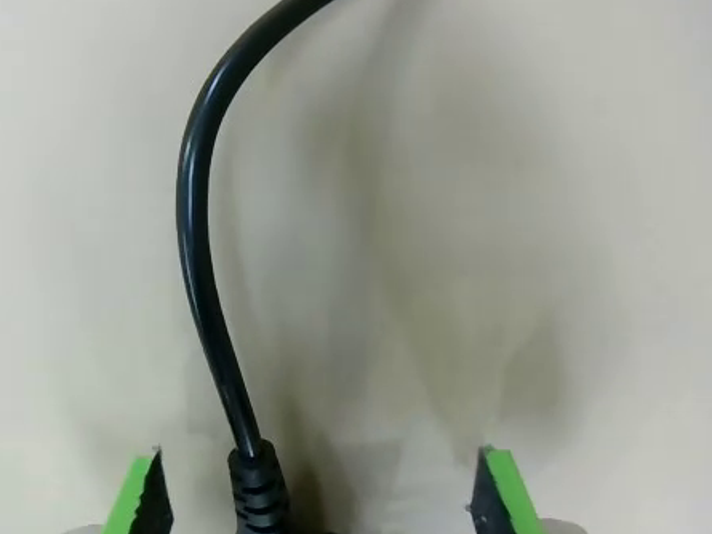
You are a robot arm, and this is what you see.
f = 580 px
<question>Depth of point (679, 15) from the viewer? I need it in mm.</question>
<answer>134 mm</answer>
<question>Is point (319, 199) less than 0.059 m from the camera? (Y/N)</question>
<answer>N</answer>
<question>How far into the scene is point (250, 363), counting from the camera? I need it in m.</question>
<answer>0.154 m</answer>
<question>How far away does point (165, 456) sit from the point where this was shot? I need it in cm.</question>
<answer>16.1 cm</answer>
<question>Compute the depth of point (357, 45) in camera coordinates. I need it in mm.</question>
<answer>136 mm</answer>
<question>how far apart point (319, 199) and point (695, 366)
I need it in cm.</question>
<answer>12.5 cm</answer>
